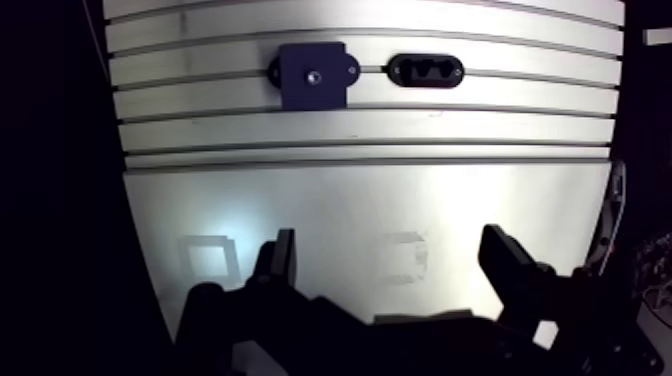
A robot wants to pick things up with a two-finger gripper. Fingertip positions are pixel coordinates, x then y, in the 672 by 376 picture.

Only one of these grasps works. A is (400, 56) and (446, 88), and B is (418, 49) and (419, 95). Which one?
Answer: B

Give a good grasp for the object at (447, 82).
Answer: [[425, 51], [430, 94]]

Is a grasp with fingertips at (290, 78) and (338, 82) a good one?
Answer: No

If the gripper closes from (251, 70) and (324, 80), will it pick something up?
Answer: No

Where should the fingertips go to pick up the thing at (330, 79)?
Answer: [[276, 76], [352, 76]]

